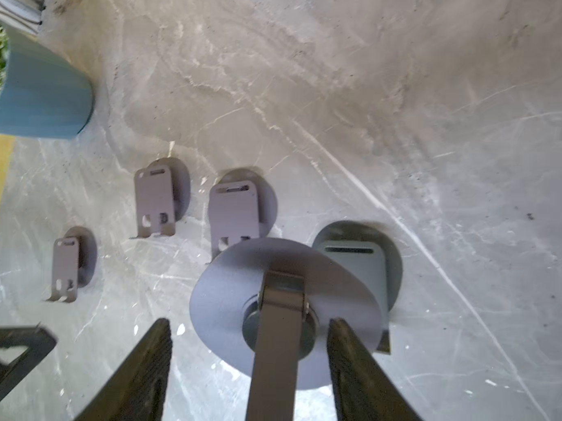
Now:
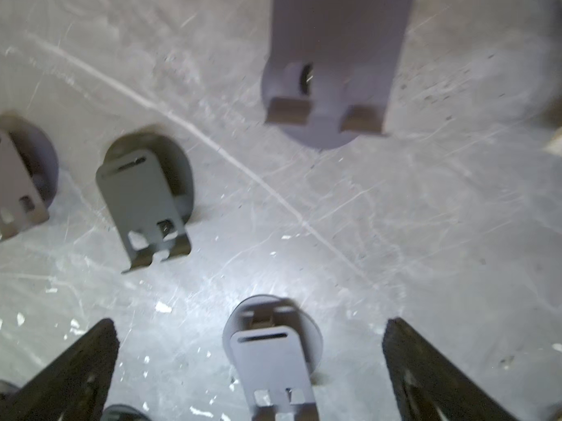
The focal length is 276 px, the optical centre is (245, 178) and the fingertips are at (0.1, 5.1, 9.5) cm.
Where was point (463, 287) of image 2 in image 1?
out of view
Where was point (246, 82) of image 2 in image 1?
[488, 221]
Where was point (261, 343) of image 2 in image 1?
out of view
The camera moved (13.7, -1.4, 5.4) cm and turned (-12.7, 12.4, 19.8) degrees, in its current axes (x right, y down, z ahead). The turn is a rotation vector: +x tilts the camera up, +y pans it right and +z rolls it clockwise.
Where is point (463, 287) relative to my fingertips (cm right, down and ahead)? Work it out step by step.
Same point in image 1: out of view, so can't triangulate
Depth ≈ 20.4 cm
Right of the camera ≈ 16.1 cm
Down from the camera ≈ 7.6 cm
From the fingertips = (right, down, depth) − fingertips = (16.1, 7.6, 20.4) − (0.1, 5.1, 9.5) = (16.0, 2.5, 10.9) cm
Between the fingers? no
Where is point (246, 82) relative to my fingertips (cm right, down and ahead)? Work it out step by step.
Same point in image 1: (488, 221)
Lens distortion: small
With the camera's turn undone = (488, 221) rotated by (12.7, -12.4, -19.8) degrees = (392, 94)
Shift in x = 392 − 246 = 146 px
Pixels from centre = 392 − 245 = 147 px
Depth = (focal length × move right − pixels from centre × move ahead) / shift = (276 × 13.7 − 147 × 5.4) / 146 = (3781.2 − 793.8) / 146 = 2987.4 / 146 = 20.5 cm
Right of the camera ≈ 0.1 cm
Down from the camera ≈ -6.7 cm
From the fingertips = (right, down, depth) − fingertips = (0.1, -6.7, 20.5) − (0.1, 5.1, 9.5) = (0.0, -11.8, 11.0) cm
Between the fingers? no
